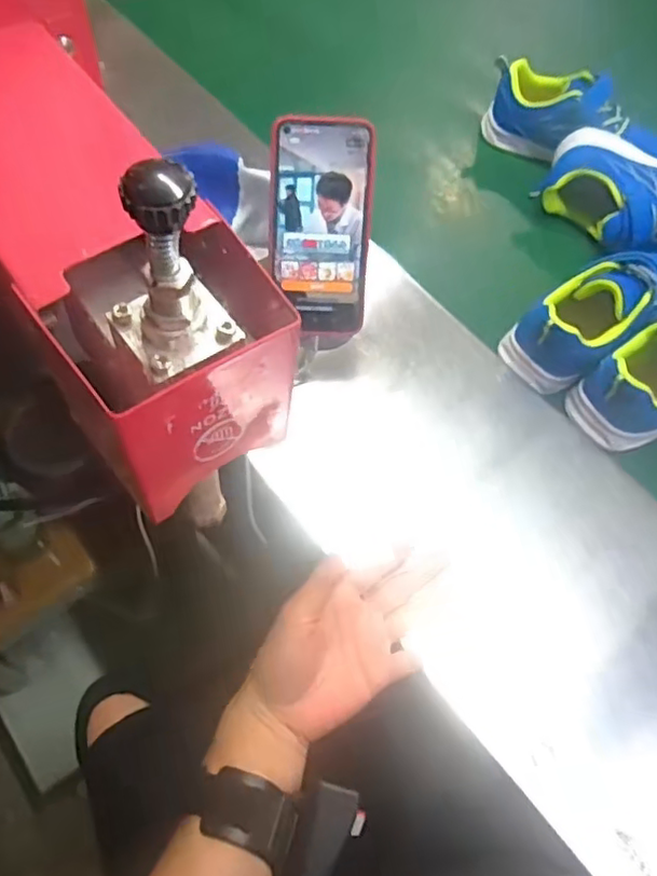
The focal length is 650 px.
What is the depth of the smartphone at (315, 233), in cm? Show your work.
Edges: (325, 117), (317, 349)
Actual size parallel to the image plane ≈ 18.2 cm
Size in pixels = √((325 - 317)² + (349 - 117)²) = 232 px
Distance from the camera = focal length × actual size / size in pixels = 650 × 18.2 / 232 = 51.0 cm
